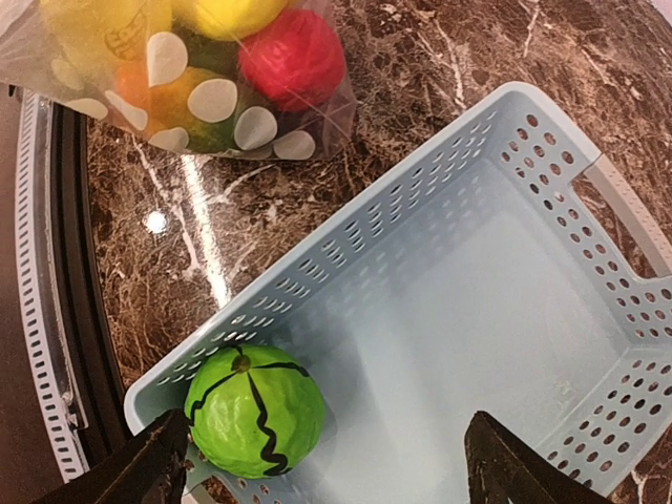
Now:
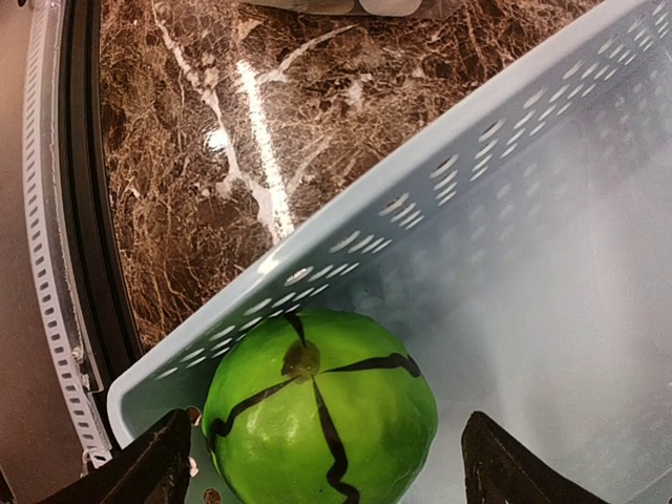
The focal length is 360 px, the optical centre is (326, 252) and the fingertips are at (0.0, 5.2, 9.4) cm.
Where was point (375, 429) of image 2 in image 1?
[280, 397]
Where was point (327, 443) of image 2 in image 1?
[256, 403]
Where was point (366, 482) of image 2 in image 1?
[278, 427]
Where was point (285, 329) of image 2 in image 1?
[231, 350]
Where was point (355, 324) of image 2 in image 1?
[270, 348]
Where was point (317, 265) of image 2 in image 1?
[248, 314]
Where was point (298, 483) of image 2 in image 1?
[242, 428]
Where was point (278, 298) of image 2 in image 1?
[227, 334]
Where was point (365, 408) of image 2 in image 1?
[275, 386]
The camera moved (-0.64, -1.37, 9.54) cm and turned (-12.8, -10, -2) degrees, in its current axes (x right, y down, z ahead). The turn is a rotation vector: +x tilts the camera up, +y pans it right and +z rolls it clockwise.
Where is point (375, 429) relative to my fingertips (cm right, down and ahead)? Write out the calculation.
Same point in image 1: (280, 397)
Lens distortion: noticeable, but triangulation still works here
Corrected for the turn = (280, 397) rotated by (12.8, 10, 2) degrees = (341, 309)
Disparity in y = 309 - 429 = -120 px
Pixels from centre = 309 - 252 = 57 px
Depth = (focal length * move down - pixels from centre * move ahead) / disparity = (360 * (-1.37) - 57 * 9.54) / (-120) = (-493.2 - 543.78) / (-120) = -1036.98 / (-120) = 8.6 cm
Right of the camera ~ 1.3 cm
Down from the camera ~ 4.7 cm
From the fingertips = (right, down, depth) - fingertips = (1.3, 4.7, 8.6) - (0.0, 5.2, 9.4) = (1.3, -0.5, -0.8) cm
Between the fingers? yes
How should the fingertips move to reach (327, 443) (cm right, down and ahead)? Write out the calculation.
Same point in image 1: (256, 403)
Lens distortion: noticeable, but triangulation still works here
Corrected for the turn = (256, 403) rotated by (12.8, 10, 2) degrees = (319, 312)
Disparity in y = 312 - 443 = -131 px
Pixels from centre = 312 - 252 = 60 px
Depth = (focal length * move down - pixels from centre * move ahead) / disparity = (360 * (-1.37) - 60 * 9.54) / (-131) = (-493.2 - 572.4) / (-131) = -1065.6 / (-131) = 8.1 cm
Right of the camera ~ 0.0 cm
Down from the camera ~ 4.7 cm
From the fingertips = (right, down, depth) - fingertips = (0.0, 4.7, 8.1) - (0.0, 5.2, 9.4) = (0.0, -0.5, -1.3) cm
Between the fingers? yes
